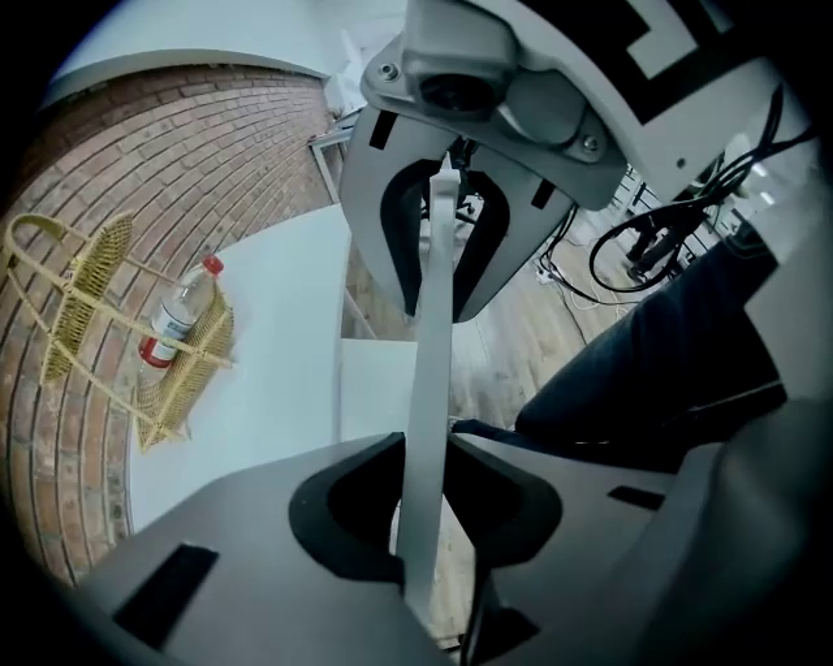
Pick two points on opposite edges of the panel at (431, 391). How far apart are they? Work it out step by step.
True size ≈ 1.7 cm
Edge pixels: (413, 390), (448, 393)
Apparent size = √((448 - 413)² + (393 - 390)²) = 35 px
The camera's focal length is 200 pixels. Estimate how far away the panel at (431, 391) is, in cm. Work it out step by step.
Depth = focal length · true size / apparent size = 200 · 1.7 / 35 = 9.7 cm
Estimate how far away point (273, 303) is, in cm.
24.0
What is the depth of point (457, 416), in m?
0.849
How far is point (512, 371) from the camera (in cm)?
91.4
